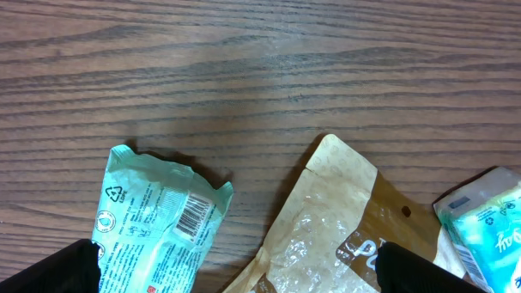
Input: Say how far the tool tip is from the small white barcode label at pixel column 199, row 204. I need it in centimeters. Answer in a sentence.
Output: Measured at the fingertips, my distance to the small white barcode label at pixel column 199, row 204 is 7.8 centimetres.
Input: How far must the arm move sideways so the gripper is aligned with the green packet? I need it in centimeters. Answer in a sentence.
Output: In the left-right direction, the green packet is displaced from the claw by 4.9 centimetres left.
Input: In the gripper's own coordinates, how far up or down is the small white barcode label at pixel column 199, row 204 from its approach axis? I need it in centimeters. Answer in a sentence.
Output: The gripper's vertical error to the small white barcode label at pixel column 199, row 204, expressed in its own frame, is 2.7 centimetres down.
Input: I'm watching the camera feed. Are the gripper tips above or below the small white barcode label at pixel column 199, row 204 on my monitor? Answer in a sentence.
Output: The gripper tips appear below the small white barcode label at pixel column 199, row 204 in the 2D image.
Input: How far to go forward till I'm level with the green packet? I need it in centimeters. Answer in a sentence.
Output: Counting only the direction the gripper points, the green packet is ahead of the jaw tips by 6.5 centimetres.
